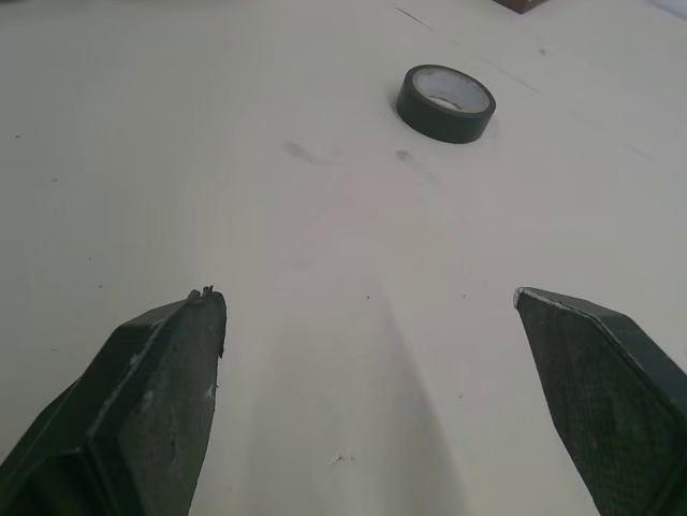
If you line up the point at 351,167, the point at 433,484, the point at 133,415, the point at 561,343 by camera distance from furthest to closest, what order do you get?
the point at 351,167 > the point at 433,484 > the point at 561,343 > the point at 133,415

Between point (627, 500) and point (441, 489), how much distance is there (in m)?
0.060

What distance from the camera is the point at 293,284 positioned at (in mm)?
148

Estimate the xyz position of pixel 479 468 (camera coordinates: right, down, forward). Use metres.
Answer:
(0.039, 0.059, 0.118)

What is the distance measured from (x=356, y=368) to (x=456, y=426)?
3.5cm

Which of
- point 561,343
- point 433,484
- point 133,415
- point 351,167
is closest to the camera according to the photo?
point 133,415

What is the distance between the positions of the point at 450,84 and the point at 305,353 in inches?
7.68

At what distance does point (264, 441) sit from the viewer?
0.370ft

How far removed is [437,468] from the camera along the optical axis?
0.387 feet

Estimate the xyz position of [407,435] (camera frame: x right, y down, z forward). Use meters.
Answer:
(0.019, 0.052, 0.122)

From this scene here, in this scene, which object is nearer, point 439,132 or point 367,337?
point 367,337

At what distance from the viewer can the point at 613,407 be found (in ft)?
0.217

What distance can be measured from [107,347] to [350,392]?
0.256ft

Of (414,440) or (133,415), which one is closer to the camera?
(133,415)

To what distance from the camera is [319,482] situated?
0.110m

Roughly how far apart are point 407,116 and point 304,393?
0.166 meters

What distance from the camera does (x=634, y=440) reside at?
0.202 feet

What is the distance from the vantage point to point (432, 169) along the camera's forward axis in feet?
0.685

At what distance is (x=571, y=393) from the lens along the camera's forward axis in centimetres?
7.7

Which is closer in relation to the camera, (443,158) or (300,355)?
(300,355)

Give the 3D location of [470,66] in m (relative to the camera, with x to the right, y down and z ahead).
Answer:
(0.088, -0.134, 0.288)

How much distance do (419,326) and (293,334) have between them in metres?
0.044

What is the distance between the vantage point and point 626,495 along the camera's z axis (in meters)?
0.063
